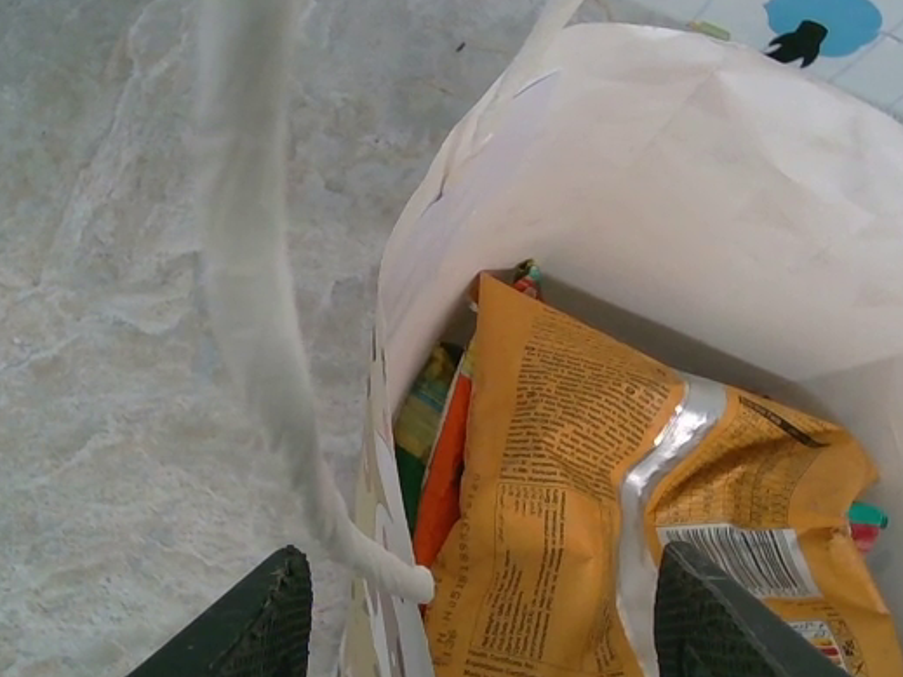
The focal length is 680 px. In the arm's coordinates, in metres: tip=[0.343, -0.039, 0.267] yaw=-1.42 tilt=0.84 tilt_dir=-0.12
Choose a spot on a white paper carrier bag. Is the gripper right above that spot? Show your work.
White paper carrier bag: at (682, 178)
Where the gripper would land: (327, 575)
Gap right in the image ≈ 0.068 m
Gap up in the image ≈ 0.100 m
Image right, in the arm's axes = (cos(yaw), sin(yaw)) = (cos(-1.42), sin(-1.42)) = (0.150, -0.989)
Image up, in the arm's axes = (-sin(yaw), cos(yaw)) = (0.989, 0.150)
Move = gap right × image right + gap up × image up = 0.068 × (0.150, -0.989) + 0.100 × (0.989, 0.150) = (0.109, -0.052) m
New position = tip + move = (0.343, -0.039) + (0.109, -0.052) = (0.452, -0.091) m
Length of the move = √(0.109² + (-0.052)²) = 0.121 m
Lined up (within 0.02 m)? 0.121 ≥ 0.02, so no
